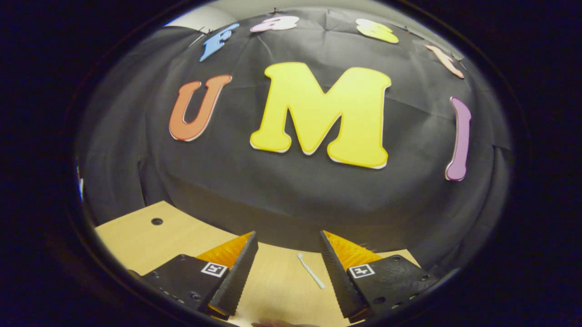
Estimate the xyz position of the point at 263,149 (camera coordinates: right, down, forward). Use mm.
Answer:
(-73, -51, 361)

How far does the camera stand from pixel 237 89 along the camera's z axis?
1.225 feet

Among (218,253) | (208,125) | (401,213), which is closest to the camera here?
(218,253)

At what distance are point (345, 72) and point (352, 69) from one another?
0.030 metres

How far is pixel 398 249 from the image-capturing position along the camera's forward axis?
314 mm

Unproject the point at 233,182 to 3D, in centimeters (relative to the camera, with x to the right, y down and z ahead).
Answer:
(-16.3, 4.8, 38.0)

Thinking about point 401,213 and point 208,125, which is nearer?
point 401,213

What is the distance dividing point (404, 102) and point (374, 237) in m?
0.434

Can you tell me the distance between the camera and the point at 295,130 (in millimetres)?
345

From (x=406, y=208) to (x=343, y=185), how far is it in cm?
20.2

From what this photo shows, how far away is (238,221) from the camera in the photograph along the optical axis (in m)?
0.397

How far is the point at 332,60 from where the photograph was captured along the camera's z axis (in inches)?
12.12

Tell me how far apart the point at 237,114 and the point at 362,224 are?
19.25 inches

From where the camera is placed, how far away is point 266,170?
363 millimetres

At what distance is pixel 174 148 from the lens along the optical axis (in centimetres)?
43.5

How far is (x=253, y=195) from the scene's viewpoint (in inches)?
14.75

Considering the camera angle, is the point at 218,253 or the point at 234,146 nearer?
the point at 218,253

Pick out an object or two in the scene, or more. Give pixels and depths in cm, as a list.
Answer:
- toothbrush (308, 270): 31.4 cm
